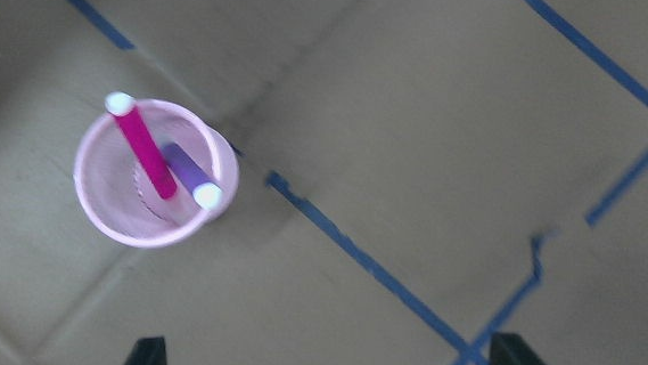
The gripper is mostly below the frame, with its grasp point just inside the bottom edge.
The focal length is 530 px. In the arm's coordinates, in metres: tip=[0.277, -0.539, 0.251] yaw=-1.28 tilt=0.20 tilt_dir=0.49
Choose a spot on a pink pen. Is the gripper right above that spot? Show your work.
Pink pen: pixel (120, 104)
Going straight down, the gripper lands at: (316, 263)
Offset right in the picture ≈ -0.114 m
Offset up in the picture ≈ 0.105 m
Picture right, in the arm's axes = (cos(yaw), sin(yaw)) = (cos(-1.28), sin(-1.28)) = (0.287, -0.958)
Picture up, in the arm's axes = (-sin(yaw), cos(yaw)) = (0.958, 0.287)
Move = offset right · picture right + offset up · picture up = -0.114 · (0.287, -0.958) + 0.105 · (0.958, 0.287) = (0.068, 0.139) m
New position = tip + move = (0.277, -0.539) + (0.068, 0.139) = (0.345, -0.400) m
Length of the move = √(0.068² + 0.139²) = 0.155 m
Lined up (within 0.02 m)? 0.155 ≥ 0.02, so no
